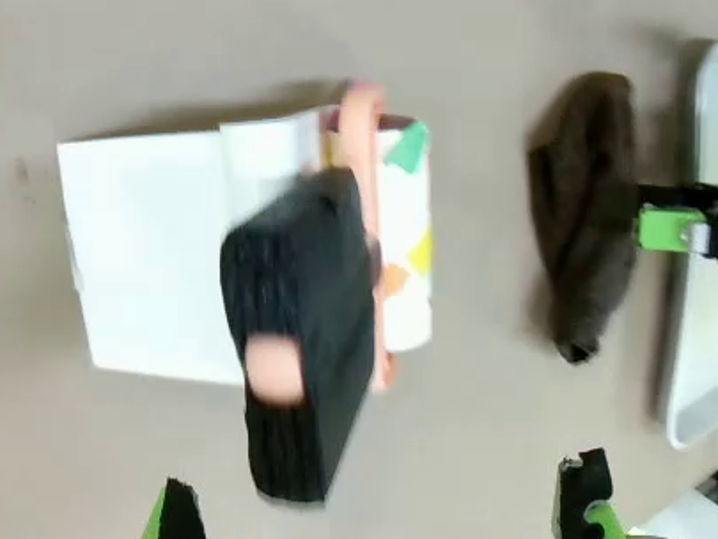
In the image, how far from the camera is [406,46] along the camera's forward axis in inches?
12.65

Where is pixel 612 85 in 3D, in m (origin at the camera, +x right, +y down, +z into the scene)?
(0.163, -0.117, 0.379)

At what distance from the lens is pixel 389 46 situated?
31.6 centimetres

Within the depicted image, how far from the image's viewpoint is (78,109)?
248 mm

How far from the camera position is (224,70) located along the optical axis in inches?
10.89

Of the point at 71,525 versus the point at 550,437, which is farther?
the point at 550,437

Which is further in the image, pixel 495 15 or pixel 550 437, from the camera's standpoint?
pixel 550 437

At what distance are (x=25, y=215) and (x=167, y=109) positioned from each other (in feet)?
0.253

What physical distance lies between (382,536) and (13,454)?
0.239 meters

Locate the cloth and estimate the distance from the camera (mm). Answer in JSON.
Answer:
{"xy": [585, 242], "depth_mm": 399}

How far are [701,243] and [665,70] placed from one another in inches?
6.22

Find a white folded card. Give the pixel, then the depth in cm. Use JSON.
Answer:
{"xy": [151, 259], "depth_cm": 24.5}

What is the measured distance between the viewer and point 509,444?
1.442 feet

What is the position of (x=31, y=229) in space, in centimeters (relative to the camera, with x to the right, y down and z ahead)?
(-13.9, -1.7, 24.9)

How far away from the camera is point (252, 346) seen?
0.504 ft

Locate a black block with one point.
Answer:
(304,330)

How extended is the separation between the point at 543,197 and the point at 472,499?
21.4cm

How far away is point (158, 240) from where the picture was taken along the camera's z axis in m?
0.241

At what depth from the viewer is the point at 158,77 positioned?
10.33 inches

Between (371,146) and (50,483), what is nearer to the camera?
(371,146)
